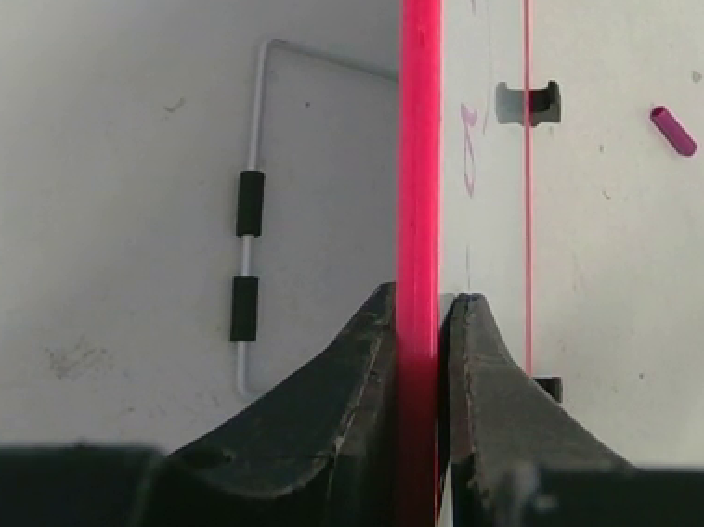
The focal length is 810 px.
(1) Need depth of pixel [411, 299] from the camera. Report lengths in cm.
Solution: 11.2cm
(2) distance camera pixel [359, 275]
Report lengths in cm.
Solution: 36.4cm
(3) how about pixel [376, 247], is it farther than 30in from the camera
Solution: no
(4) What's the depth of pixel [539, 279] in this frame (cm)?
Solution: 43.2cm
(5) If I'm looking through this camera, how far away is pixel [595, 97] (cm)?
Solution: 47.2cm
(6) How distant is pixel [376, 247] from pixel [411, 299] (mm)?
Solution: 259mm
